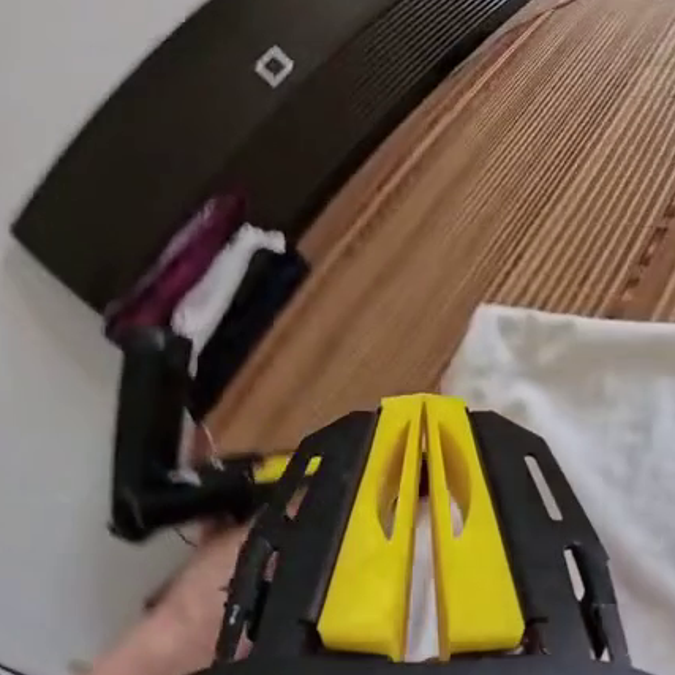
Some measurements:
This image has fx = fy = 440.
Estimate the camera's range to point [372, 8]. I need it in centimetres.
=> 126.6cm.
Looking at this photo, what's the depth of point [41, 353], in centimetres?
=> 140.7cm.
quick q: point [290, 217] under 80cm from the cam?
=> No.
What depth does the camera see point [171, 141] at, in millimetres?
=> 1222mm.
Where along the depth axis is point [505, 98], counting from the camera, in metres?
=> 0.662m.
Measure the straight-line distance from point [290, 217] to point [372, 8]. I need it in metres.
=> 0.767m.
